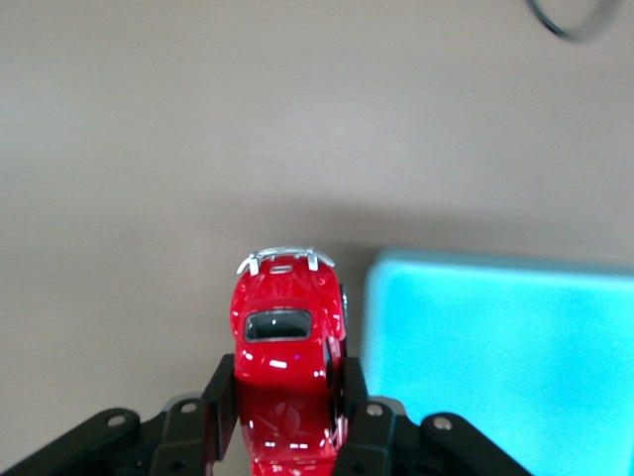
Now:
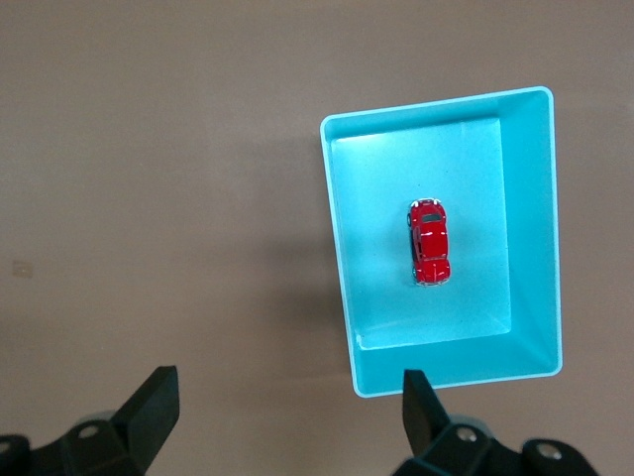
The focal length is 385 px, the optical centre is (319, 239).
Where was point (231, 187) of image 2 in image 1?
[214, 292]
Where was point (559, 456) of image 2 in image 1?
on the gripper
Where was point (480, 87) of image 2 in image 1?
out of view
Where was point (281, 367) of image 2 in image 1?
out of view
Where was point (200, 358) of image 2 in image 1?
out of view
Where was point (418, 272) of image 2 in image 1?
out of view
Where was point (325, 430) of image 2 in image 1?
out of view
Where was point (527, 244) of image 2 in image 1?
out of view
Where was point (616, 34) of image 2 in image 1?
out of view
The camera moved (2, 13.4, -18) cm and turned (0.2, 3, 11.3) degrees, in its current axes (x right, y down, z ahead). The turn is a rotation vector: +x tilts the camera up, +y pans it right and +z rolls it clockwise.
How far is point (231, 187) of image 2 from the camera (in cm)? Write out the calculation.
In image 1: (214, 292)
Lens distortion: small
With the camera's turn undone = (214, 292) rotated by (-0.2, -3, -11.3) degrees = (205, 316)
Parallax in y = 316 - 187 = 129 px
Pixels from centre = 316 - 239 = 77 px
Depth = (focal length * move down - pixels from centre * move ahead) / parallax = (385 * 13.4 - 77 * (-18)) / 129 = (5159 - (-1386)) / 129 = 6545 / 129 = 50.7 cm
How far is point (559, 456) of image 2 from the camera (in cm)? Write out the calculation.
In image 1: it moves with the camera, so can't triangulate
Depth: about 9.3 cm
